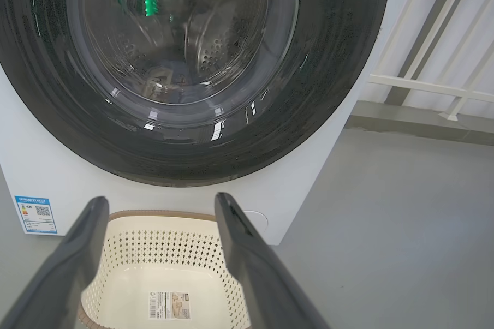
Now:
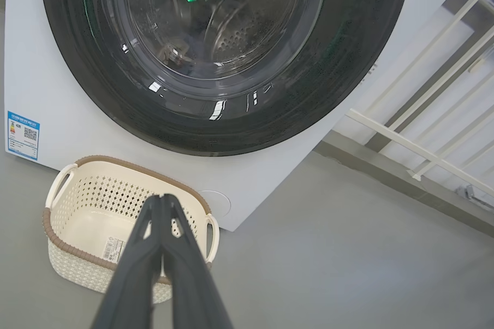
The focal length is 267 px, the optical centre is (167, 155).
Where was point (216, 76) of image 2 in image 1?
[208, 95]
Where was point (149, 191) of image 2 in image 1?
[177, 232]
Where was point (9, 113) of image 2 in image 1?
[16, 198]
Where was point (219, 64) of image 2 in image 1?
[206, 83]
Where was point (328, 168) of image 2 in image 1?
[356, 139]
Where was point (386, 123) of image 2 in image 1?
[399, 74]
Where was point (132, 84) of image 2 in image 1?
[127, 130]
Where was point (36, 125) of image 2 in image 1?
[46, 201]
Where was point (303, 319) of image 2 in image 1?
[389, 321]
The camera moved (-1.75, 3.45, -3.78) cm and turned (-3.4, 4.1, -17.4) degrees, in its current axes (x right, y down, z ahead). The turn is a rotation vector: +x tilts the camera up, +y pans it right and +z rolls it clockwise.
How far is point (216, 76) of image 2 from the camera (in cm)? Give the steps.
Match in image 1: (208, 95)
Lens distortion: small
Without the rotation = (208, 95) rotated by (3.4, -4.1, 17.4) degrees = (208, 91)
Disparity in y = 91 - 76 = 15 px
Pixels from centre = 91 - 155 = -64 px
Depth = (focal length * move down - pixels from centre * move ahead) / disparity = (267 * 3.45 - (-64) * (-3.78)) / 15 = (921.15 - 241.92) / 15 = 679.23 / 15 = 45.3 cm
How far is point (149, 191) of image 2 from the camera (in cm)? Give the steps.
Match in image 1: (177, 232)
Lens distortion: small
Without the rotation = (177, 232) rotated by (3.4, -4.1, 17.4) degrees = (137, 212)
Disparity in y = 212 - 191 = 21 px
Pixels from centre = 212 - 155 = 57 px
Depth = (focal length * move down - pixels from centre * move ahead) / disparity = (267 * 3.45 - 57 * (-3.78)) / 21 = (921.15 - (-215.46)) / 21 = 1136.61 / 21 = 54.1 cm
